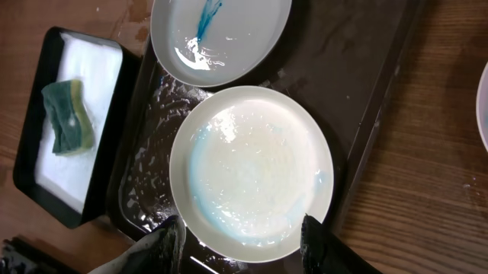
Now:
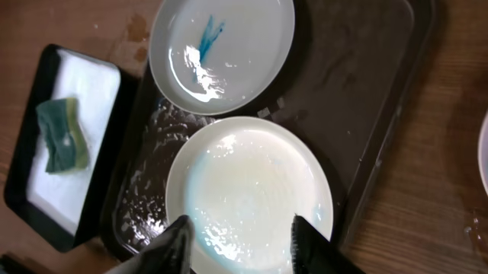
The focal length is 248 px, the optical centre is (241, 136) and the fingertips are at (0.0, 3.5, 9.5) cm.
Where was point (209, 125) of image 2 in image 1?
[210, 97]
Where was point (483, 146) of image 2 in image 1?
[481, 102]
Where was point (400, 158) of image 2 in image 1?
[399, 119]
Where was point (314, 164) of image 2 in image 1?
[315, 130]
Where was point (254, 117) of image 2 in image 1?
[254, 86]
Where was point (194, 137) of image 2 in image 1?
[195, 109]
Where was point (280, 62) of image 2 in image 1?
[279, 31]
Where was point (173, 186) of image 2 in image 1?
[176, 161]
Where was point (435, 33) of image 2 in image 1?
out of view
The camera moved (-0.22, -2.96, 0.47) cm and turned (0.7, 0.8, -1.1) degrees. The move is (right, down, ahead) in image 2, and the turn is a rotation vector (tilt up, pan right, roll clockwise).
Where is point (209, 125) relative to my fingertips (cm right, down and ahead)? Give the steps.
Same point in image 1: (210, 97)
Lens distortion: small
Corrected for the turn = (210, 97) rotated by (-0.7, -0.8, 1.1) degrees = (207, 99)
Parallax in y = 99 - 125 = -26 px
Pixels from centre = 99 - 136 = -37 px
Depth = (focal length * move down - pixels from centre * move ahead) / parallax = (248 * (-2.96) - (-37) * 0.47) / (-26) = (-734.08 - (-17.39)) / (-26) = -716.69 / (-26) = 27.6 cm
Right of the camera = (x - centre x) * depth / focal length = (209 - 241) * 27.6 / 248 = -3.6 cm
Down from the camera = (y - centre y) * depth / focal length = (125 - 136) * 27.6 / 248 = -1.2 cm
Offset = (right, down, depth) - fingertips = (-3.6, -1.2, 27.6) - (0.0, 3.5, 9.5) = (-3.6, -4.7, 18.1) cm
Between the fingers? no
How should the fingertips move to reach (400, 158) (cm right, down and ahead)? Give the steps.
Same point in image 1: (399, 119)
Lens distortion: small
Corrected for the turn = (399, 119) rotated by (-0.7, -0.8, 1.1) degrees = (394, 125)
Parallax in y = 125 - 158 = -33 px
Pixels from centre = 125 - 136 = -11 px
Depth = (focal length * move down - pixels from centre * move ahead) / parallax = (248 * (-2.96) - (-11) * 0.47) / (-33) = (-734.08 - (-5.17)) / (-33) = -728.91 / (-33) = 22.1 cm
Right of the camera = (x - centre x) * depth / focal length = (400 - 241) * 22.1 / 248 = 14.2 cm
Down from the camera = (y - centre y) * depth / focal length = (158 - 136) * 22.1 / 248 = 2.0 cm
Offset = (right, down, depth) - fingertips = (14.2, 2.0, 22.1) - (0.0, 3.5, 9.5) = (14.2, -1.5, 12.6) cm
Between the fingers? no
